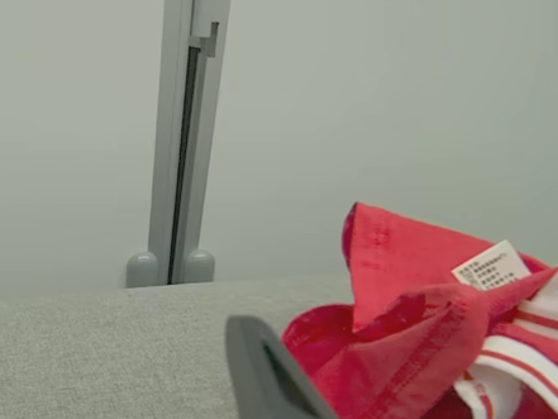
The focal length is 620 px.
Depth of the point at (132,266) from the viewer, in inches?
Somewhere near 29.5 in.

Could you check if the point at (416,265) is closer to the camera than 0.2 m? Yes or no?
no

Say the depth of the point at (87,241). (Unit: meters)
It's about 0.715 m away.

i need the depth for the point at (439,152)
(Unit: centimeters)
Depth: 87.0 cm.

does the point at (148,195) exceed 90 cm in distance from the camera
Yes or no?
no

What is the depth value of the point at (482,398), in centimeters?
I'd say 22.9 cm.

